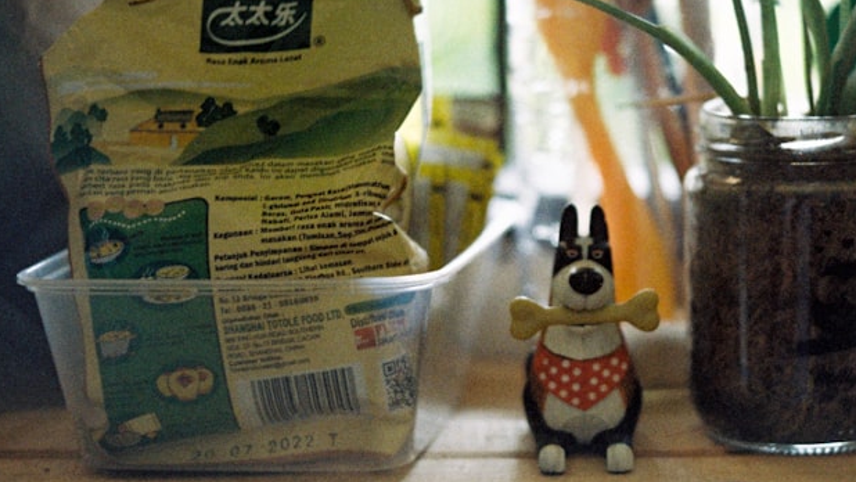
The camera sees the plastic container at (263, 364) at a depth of 0.669 m.
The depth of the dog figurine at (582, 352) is 0.686 m.
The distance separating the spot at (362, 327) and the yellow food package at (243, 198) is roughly 0.061 m.
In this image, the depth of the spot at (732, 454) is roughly 0.698 m.
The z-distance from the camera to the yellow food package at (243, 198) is 0.673 m.
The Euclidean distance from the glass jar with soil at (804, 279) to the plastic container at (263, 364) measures 0.190 m.
